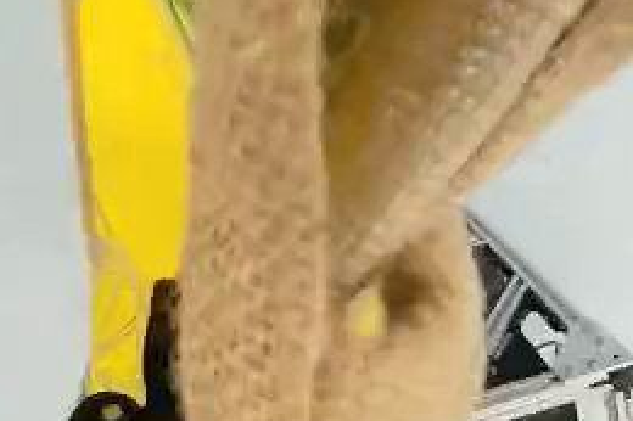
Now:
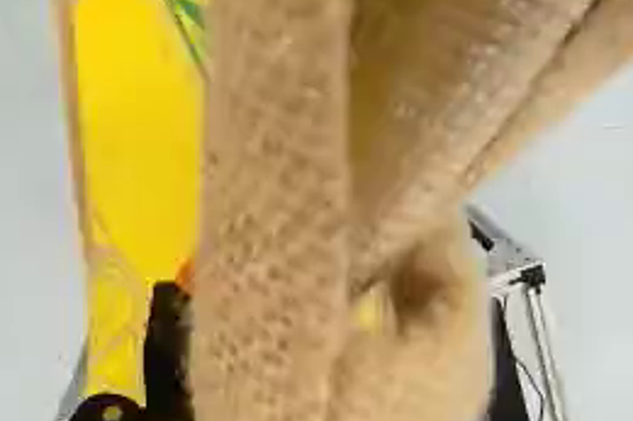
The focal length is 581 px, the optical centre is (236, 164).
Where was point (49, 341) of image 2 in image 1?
[20, 350]
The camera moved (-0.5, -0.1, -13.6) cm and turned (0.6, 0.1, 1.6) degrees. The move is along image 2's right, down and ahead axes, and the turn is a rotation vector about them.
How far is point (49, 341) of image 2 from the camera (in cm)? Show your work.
Match in image 1: (20, 350)
Lens distortion: small
With the camera's turn undone = (20, 350) rotated by (-0.6, -0.1, -1.6) degrees = (23, 363)
Parallax in x = 23 - 49 = -26 px
Pixels from centre = 23 - 236 = -213 px
Depth = (focal length · move right - pixels from centre · move ahead) / parallax = (581 · (-0.5) - (-213) · (-13.6)) / (-26) = (-290.5 - 2896.8) / (-26) = -3187.3 / (-26) = 122.6 cm
